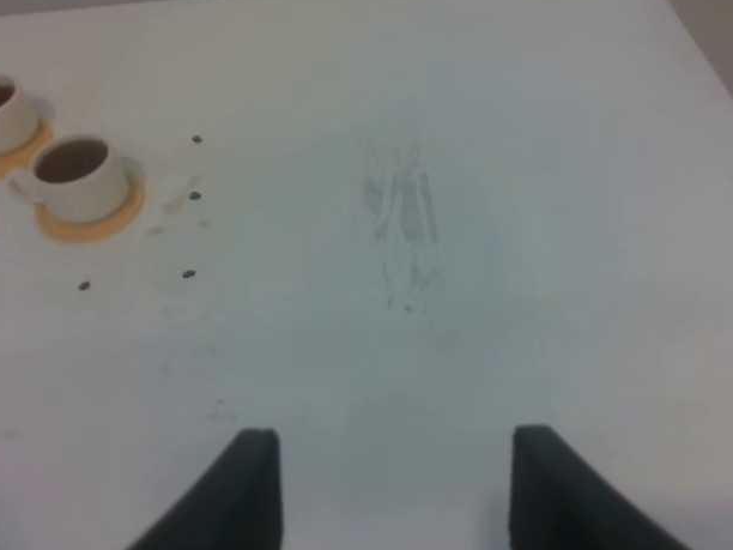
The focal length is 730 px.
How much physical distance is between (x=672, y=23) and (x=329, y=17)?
29.5 centimetres

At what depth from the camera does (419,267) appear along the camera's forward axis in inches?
18.51

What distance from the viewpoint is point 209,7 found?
674 millimetres

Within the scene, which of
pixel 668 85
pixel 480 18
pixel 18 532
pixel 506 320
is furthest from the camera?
pixel 480 18

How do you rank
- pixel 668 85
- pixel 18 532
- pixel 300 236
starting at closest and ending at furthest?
pixel 18 532, pixel 300 236, pixel 668 85

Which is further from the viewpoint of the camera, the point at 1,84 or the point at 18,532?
the point at 1,84

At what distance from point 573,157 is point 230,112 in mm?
265

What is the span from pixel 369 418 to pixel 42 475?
17.6 centimetres

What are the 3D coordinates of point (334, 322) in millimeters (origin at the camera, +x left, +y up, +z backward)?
(19, -29, -445)

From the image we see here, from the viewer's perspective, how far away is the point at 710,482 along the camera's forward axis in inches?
3.77

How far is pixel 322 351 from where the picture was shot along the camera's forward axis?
0.433 m

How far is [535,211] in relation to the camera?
49.7 cm

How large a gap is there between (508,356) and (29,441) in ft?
0.891

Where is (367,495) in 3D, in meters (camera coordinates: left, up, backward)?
(0.000, -0.113, -0.376)

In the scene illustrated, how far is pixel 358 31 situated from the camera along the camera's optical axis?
0.639 m

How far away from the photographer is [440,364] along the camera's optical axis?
0.423 m

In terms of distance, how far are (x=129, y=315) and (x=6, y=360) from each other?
0.242 ft

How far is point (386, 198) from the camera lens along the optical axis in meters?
0.511

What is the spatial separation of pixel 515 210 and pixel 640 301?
10.3cm

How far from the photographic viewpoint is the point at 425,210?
50.2 centimetres

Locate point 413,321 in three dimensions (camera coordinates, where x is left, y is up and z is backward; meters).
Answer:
(-0.029, -0.028, -0.443)

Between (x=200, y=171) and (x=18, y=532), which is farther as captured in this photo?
(x=200, y=171)

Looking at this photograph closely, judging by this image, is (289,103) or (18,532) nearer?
(18,532)
